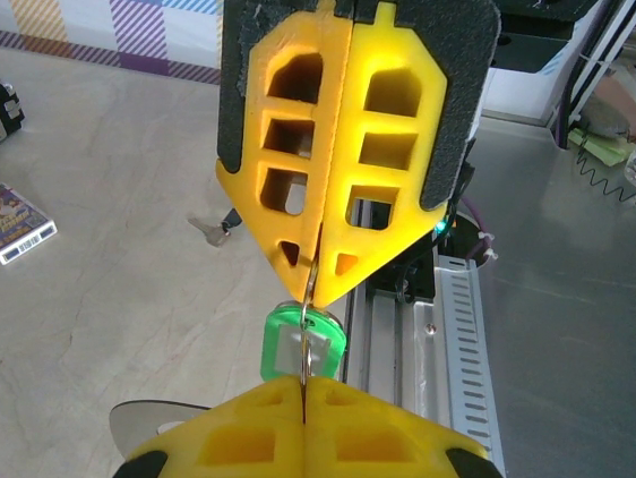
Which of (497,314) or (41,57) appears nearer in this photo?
(497,314)

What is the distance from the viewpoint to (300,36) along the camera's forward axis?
0.277ft

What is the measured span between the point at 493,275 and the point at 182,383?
34.2 centimetres

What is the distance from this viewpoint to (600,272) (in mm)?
521

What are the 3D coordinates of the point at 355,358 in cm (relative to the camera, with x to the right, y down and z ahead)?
(3.4, 10.8, 40.5)

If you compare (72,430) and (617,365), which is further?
(617,365)

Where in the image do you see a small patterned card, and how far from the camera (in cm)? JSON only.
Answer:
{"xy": [3, 223], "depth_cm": 42.7}

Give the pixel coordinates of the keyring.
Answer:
(304,341)

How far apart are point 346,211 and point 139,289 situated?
1.226 ft

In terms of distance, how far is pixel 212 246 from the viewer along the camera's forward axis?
46.8cm

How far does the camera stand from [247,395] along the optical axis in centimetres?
8.1

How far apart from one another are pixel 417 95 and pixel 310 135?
0.024 meters

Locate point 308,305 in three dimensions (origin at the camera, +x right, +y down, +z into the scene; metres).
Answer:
(-0.002, 0.015, 0.104)

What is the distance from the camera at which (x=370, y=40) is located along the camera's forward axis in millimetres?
83

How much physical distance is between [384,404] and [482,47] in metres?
0.067

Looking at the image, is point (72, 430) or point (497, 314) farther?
point (497, 314)

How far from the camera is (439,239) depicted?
1.648 feet

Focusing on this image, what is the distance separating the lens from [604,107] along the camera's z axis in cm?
71.0

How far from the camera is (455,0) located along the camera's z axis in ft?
0.263
